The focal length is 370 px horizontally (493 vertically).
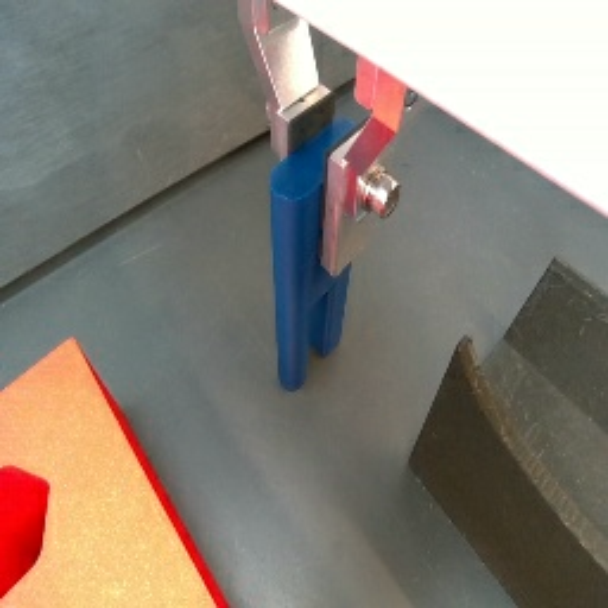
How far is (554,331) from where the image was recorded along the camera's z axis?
0.611ft

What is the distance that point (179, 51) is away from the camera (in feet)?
0.873

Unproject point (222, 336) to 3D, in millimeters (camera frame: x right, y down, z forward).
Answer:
(-43, 13, 216)

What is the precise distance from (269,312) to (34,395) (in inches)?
4.71

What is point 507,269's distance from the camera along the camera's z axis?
0.233 m

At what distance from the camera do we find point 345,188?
11.6 cm

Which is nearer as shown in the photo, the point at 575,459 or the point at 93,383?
the point at 93,383

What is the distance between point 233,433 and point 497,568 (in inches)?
4.87

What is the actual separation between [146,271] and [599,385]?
0.255 meters

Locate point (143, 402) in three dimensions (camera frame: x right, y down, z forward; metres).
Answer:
(-0.082, 0.038, 0.197)

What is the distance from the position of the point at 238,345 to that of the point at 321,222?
0.096 m

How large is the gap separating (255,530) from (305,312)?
77 mm

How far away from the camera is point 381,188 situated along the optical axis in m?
0.110

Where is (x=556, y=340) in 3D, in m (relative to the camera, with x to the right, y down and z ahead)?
(0.131, 0.013, 0.185)

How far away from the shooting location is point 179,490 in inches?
6.89

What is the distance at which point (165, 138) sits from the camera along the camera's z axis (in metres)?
0.265

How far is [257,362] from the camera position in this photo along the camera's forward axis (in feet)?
0.679

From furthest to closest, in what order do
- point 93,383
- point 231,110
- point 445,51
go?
point 231,110 → point 93,383 → point 445,51

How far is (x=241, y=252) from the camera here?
0.809ft

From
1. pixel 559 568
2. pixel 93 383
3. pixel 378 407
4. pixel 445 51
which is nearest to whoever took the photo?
pixel 445 51

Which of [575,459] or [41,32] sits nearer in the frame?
[575,459]

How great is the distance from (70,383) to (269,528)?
9.5 cm

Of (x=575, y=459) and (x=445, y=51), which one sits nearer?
(x=445, y=51)
